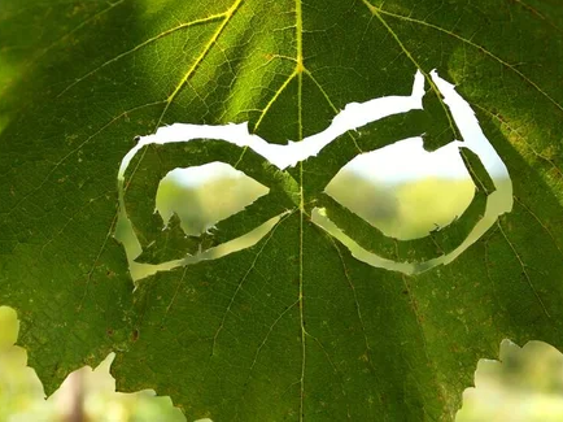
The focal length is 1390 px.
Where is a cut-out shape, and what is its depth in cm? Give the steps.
Location: (311, 187)
Edge pixels: (125, 199), (487, 175)
Size in the image = √((487 − 125)² + (199 − 175)²) = 363 px
Physical size ≈ 6.8 cm
Depth = focal length × physical size / size in the image = 1390 × 6.8 / 363 = 26.0 cm
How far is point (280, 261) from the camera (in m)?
0.261
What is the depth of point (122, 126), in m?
0.248
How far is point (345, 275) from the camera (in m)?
0.262
